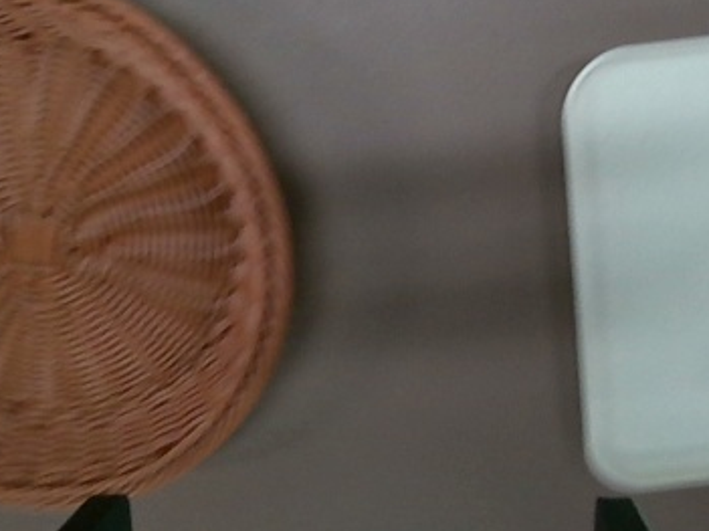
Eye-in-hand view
Depth reading at the surface at (407, 410)?
A: 482 mm B: 931 mm
-> A
Find the depth of the surface at (362, 497).
A: 503 mm B: 317 mm
-> A
Tell me the distance from the viewpoint to the surface at (388, 53).
A: 421 mm B: 228 mm
-> A
Estimate how far from the lens the surface at (289, 489) is.
A: 1028 mm B: 505 mm C: 2094 mm
-> B
If I'm looking through this camera, how far away is the surface at (73, 311)?
A: 465 mm B: 252 mm C: 74 mm D: 137 mm
-> A
Guess how far the surface at (536, 53) is from the lens.
A: 413 mm B: 642 mm
-> A
